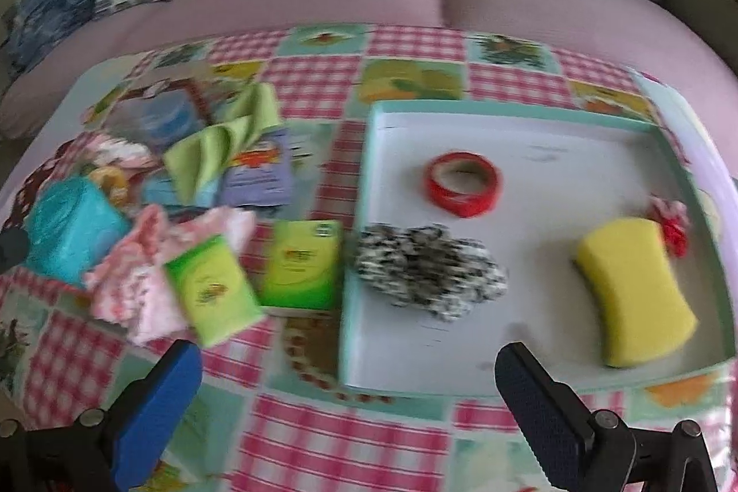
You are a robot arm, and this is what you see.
Q1. If a vertical crop line were drawn between the red tape roll and the teal wipes pack, which side, left or right, should you keep to retain the red tape roll?
A) right
B) left
A1. A

Q2. If depth is the z coordinate along the optical axis, pointing away from the lens, is the depth of the yellow sponge higher than that of the red tape roll?
A) yes
B) no
A2. B

Q3. If the arm must approach the red tape roll from the side without crossing over the teal wipes pack in the image, should it come from the left or right?
A) left
B) right
A3. B

